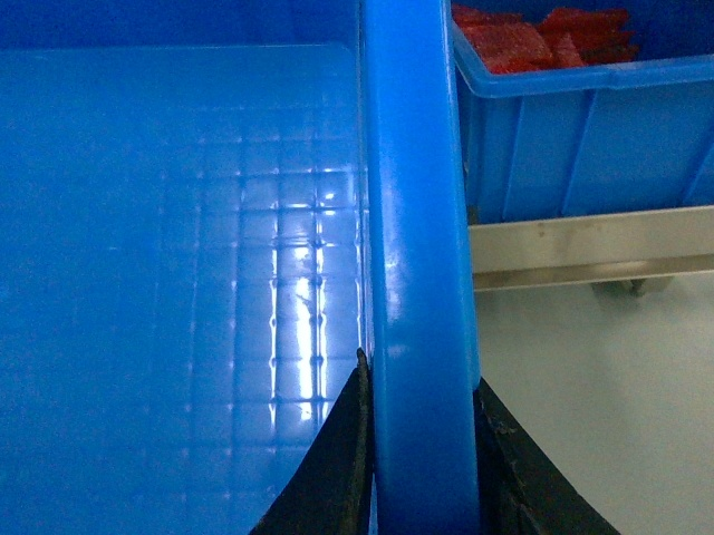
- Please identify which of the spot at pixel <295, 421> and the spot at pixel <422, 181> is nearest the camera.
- The spot at pixel <422, 181>
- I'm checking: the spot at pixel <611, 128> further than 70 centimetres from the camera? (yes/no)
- No
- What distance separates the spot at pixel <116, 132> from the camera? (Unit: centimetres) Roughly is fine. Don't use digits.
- Twenty-six centimetres
